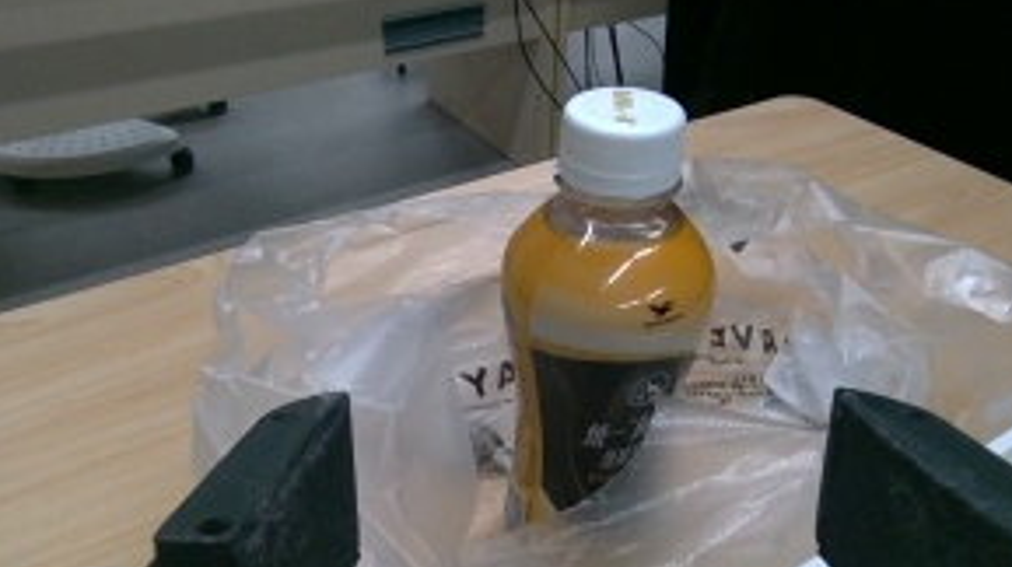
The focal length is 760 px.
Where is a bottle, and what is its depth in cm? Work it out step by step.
Pixel: (611, 313)
Edges: (506, 308), (709, 308)
Apparent span = 709 - 506 = 203 px
Actual span ≈ 5.4 cm
Depth = focal length * actual span / apparent span = 760 * 5.4 / 203 = 20.2 cm
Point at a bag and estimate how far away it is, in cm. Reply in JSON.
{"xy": [369, 351], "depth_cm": 26.6}
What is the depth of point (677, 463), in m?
0.194
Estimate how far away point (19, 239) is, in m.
1.558
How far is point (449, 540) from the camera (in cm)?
20.8
